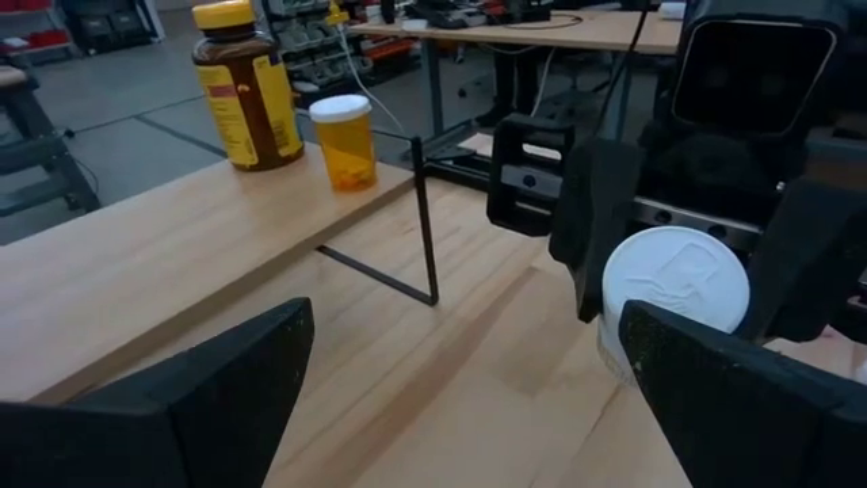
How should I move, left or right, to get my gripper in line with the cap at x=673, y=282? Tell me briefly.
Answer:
Right.
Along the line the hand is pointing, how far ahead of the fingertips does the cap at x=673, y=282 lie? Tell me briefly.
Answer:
Estimated 20 mm.
